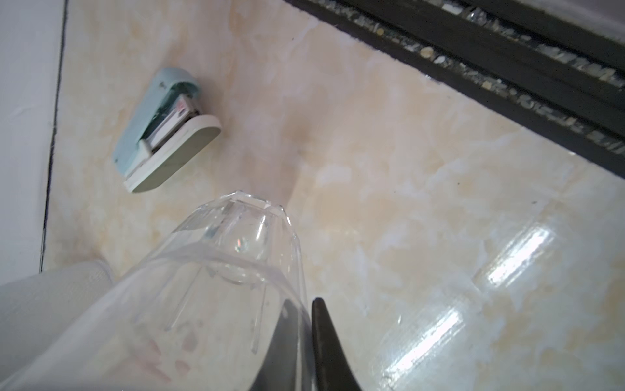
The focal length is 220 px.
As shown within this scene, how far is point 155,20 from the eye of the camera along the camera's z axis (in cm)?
18.3

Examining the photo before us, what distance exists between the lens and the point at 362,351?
17.3cm

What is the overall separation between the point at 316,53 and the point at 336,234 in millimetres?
118

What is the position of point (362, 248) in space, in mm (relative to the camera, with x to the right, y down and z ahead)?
(42, 42, 159)

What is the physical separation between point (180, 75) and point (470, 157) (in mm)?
199

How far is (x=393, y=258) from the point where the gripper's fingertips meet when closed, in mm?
86

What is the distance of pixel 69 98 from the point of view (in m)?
0.24

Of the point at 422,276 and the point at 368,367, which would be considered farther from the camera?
the point at 368,367

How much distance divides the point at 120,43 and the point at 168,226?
6.46 inches

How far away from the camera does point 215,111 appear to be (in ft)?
0.58

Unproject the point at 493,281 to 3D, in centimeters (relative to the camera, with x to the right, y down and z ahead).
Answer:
(11.7, 5.5, 13.5)

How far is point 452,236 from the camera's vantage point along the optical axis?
0.453 ft

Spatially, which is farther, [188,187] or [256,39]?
[188,187]

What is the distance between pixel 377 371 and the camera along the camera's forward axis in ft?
0.56

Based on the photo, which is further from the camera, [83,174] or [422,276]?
[83,174]

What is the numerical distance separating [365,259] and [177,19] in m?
0.23

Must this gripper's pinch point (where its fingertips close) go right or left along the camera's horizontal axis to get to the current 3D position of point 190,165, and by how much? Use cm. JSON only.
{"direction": "left", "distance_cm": 10.1}

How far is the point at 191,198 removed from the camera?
0.20m

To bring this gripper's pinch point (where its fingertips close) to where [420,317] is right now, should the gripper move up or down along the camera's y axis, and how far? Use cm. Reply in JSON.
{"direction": "down", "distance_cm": 3.6}

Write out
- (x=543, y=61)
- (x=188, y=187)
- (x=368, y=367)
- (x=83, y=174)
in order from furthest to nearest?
1. (x=83, y=174)
2. (x=188, y=187)
3. (x=368, y=367)
4. (x=543, y=61)

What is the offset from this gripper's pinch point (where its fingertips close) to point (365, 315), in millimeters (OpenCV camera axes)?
(48, 42, 72)

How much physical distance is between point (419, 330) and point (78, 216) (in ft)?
1.25

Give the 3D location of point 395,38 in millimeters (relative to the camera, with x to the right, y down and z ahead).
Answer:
(60, -90, 144)

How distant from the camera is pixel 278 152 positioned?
167mm

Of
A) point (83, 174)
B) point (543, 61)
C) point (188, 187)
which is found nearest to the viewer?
point (543, 61)

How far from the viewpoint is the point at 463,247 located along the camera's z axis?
137mm

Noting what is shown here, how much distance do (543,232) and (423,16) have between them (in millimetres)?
139
